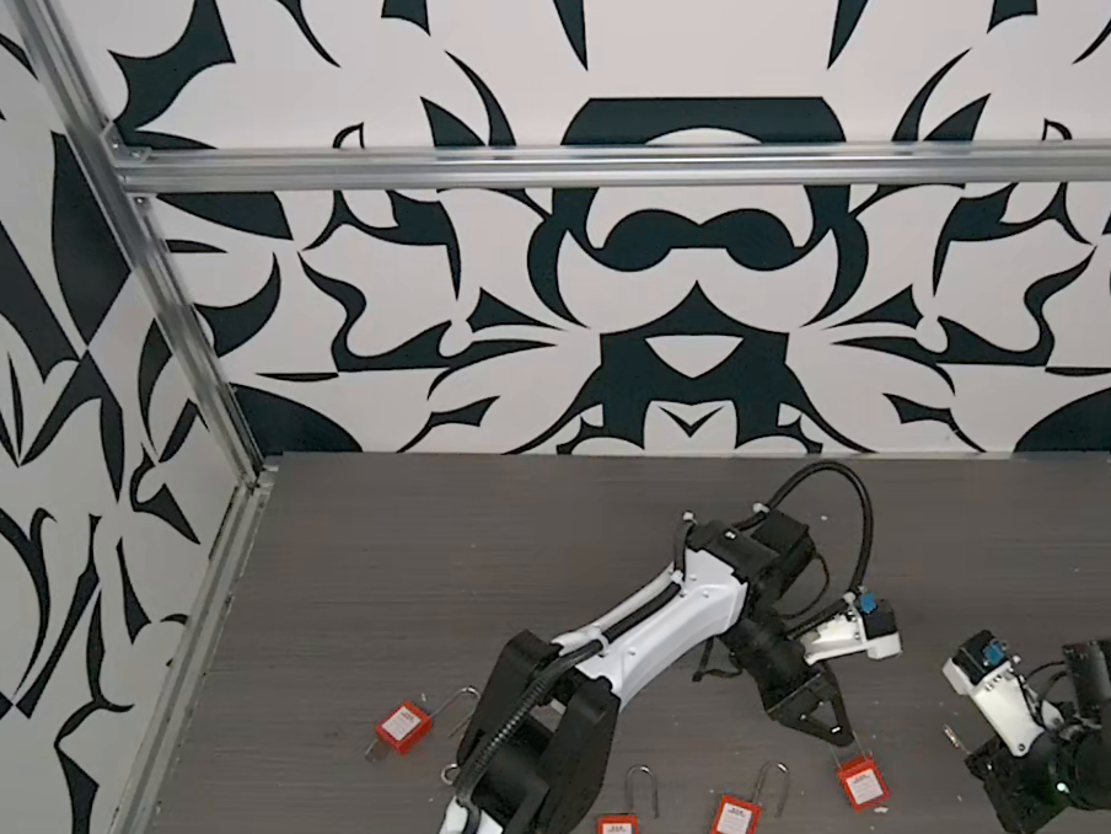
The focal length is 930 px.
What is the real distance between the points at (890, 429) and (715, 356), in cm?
26.9
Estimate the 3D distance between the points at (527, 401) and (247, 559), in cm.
40.0
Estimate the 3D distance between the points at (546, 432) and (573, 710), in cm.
69.9
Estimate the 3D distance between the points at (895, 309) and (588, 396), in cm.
39.7
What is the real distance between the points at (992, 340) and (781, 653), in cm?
56.1
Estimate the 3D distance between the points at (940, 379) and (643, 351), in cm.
38.9
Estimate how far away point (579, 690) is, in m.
0.628
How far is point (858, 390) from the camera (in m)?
1.222
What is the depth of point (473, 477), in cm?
124.5
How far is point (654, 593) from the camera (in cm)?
71.6
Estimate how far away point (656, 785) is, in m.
0.949
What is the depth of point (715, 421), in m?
1.247
